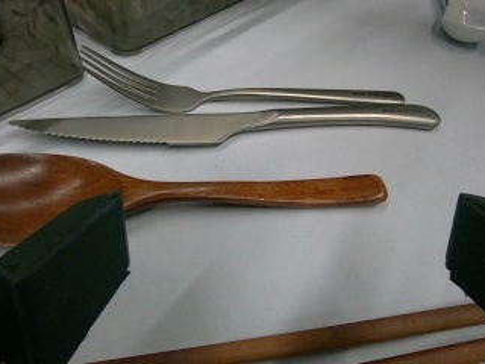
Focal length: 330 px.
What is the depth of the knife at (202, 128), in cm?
18.1
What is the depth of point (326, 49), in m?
0.245
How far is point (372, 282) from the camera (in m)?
0.132
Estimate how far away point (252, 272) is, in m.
0.128
